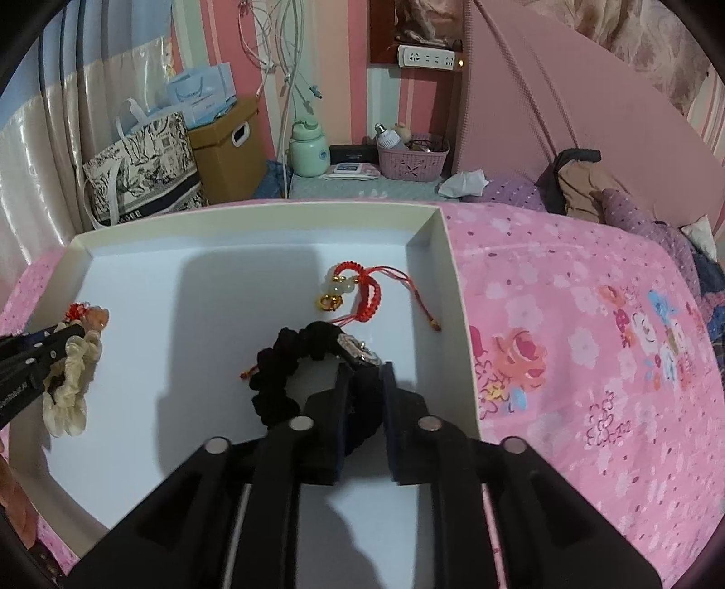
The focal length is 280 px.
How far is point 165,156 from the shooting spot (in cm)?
36.7

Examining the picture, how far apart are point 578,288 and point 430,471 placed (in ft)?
0.56

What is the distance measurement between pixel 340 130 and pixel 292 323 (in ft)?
2.51

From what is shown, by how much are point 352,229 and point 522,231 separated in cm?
13.0

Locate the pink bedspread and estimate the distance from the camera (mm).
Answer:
(589, 340), 132 mm

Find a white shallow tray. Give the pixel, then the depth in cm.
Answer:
[447,253], 13.9 cm

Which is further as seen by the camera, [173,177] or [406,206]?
[173,177]

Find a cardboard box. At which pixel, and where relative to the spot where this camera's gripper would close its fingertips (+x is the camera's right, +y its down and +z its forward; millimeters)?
[227, 149], offset (-319, -382, 402)

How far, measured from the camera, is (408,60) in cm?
50.2

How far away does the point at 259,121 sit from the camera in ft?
2.17

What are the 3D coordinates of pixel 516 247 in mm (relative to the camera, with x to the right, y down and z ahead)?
(109, -35, 176)

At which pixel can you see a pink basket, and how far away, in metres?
[413,158], 0.674 metres

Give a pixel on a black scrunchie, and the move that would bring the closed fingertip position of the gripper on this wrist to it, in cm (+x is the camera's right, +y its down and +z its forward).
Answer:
[281, 363], offset (-3.9, -0.6, -0.6)

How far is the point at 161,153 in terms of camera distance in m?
0.36

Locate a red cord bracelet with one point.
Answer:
(347, 286)

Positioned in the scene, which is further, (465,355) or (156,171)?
(156,171)

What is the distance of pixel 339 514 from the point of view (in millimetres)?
97

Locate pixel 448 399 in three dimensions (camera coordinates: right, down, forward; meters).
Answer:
(0.039, 0.046, 0.117)

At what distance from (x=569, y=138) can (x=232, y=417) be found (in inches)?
36.84

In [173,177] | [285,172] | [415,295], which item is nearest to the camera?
[415,295]

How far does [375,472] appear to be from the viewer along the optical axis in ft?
0.36

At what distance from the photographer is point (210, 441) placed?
62 mm

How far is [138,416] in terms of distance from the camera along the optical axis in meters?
0.11
